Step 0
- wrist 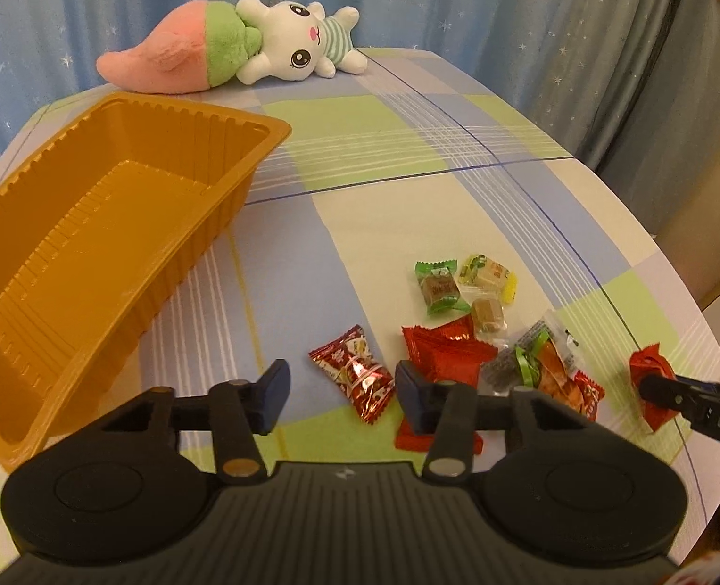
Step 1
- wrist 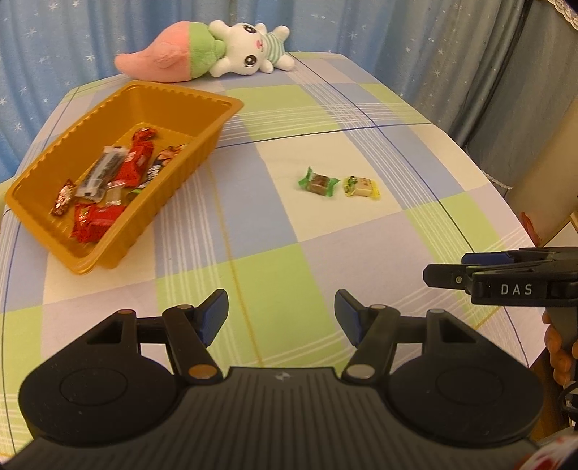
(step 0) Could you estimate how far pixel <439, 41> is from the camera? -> 68.6cm from the camera.
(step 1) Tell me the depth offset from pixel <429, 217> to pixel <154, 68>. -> About 10.3cm further away.
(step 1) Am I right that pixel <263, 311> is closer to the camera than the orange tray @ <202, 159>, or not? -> yes
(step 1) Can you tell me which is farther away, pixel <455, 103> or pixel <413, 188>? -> Pixel <455, 103> is further away.
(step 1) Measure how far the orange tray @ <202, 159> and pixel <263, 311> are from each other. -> Best guess: 20.0cm.
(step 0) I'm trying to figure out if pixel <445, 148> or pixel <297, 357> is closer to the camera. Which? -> Pixel <297, 357> is nearer the lens.
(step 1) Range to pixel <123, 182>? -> I'd estimate 28.0cm.
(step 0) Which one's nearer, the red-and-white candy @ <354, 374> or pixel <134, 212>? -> Pretty sure it's the red-and-white candy @ <354, 374>.
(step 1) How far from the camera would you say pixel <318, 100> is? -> Estimated at 45.6cm.
